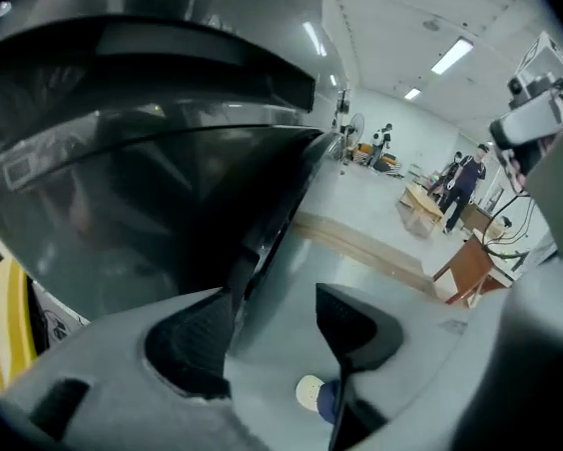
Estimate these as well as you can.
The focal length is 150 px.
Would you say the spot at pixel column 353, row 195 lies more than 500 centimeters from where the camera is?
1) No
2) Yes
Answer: 1
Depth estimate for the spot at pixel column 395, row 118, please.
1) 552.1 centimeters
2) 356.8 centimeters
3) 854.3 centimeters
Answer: 2
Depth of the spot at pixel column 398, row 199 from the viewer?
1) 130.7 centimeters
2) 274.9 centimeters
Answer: 2
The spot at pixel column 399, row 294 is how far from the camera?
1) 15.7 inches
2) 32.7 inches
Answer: 2
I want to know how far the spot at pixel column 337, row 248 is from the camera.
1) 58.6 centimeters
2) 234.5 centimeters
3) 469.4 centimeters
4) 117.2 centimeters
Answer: 4
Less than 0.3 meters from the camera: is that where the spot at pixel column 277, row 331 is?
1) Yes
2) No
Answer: 2
